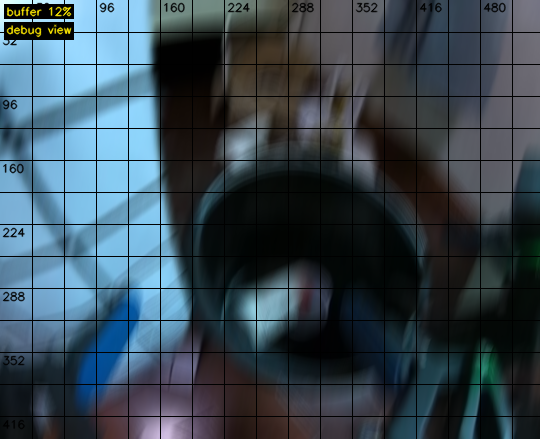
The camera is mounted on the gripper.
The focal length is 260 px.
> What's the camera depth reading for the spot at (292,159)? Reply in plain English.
The spot at (292,159) lies at roughly 28.6cm from the camera.
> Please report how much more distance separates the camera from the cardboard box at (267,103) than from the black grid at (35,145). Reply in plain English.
Measured from the camera, the cardboard box at (267,103) sits behind the black grid at (35,145) by 61.7cm.
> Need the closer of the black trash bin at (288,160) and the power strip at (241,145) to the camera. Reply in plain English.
Looking at the black trash bin at (288,160) and the power strip at (241,145), what sits nearer the lens is the black trash bin.
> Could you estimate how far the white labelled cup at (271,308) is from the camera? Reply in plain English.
The scene depth at the white labelled cup at (271,308) is 32.9cm.
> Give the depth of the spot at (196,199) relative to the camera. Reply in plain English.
From the lens, the spot at (196,199) is about 52.8cm away.
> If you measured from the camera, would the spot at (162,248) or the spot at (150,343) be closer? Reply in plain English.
Checking the spot at (162,248) against the spot at (150,343), the one with less depth is the spot at (162,248).
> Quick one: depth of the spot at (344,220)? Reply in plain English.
The estimated depth of the spot at (344,220) from the camera is 33.1cm.
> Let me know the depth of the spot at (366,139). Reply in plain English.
The spot at (366,139) is at a depth of 77.8cm.
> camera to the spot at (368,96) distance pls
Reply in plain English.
From the lens, the spot at (368,96) is about 72.9cm away.
